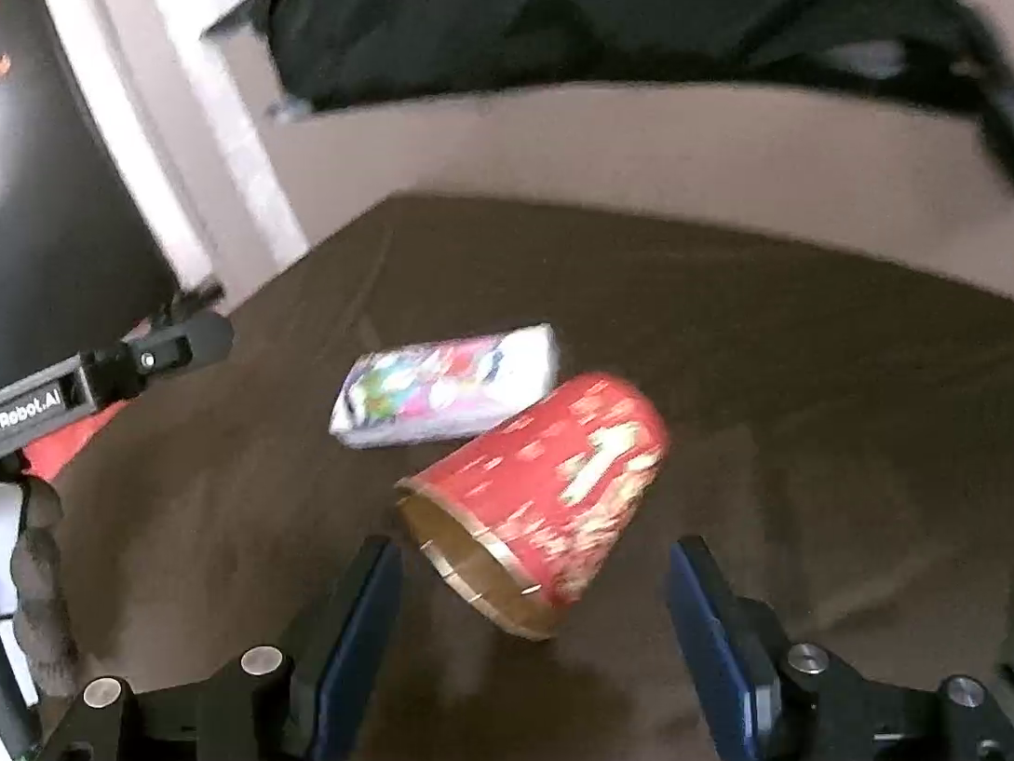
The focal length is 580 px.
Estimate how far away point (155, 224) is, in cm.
174.4
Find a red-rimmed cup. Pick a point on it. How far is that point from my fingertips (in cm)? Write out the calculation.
Where the fingertips would meet: pixel (536, 556), depth ~ 12.9 cm
Red-rimmed cup: pixel (517, 517), depth ~ 16.8 cm
Ahead = object depth - fingertip depth = 16.8 - 12.9 = 3.9 cm
Right of the fingertips ~ -0.6 cm
Down from the fingertips ~ -0.1 cm
Total distance = sqrt(ahead**2 + right**2 + down**2) = sqrt(3.9**2 + (-0.6)**2 + (-0.1)**2) = 3.9 cm
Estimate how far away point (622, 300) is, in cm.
33.5
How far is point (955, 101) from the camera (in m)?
0.215
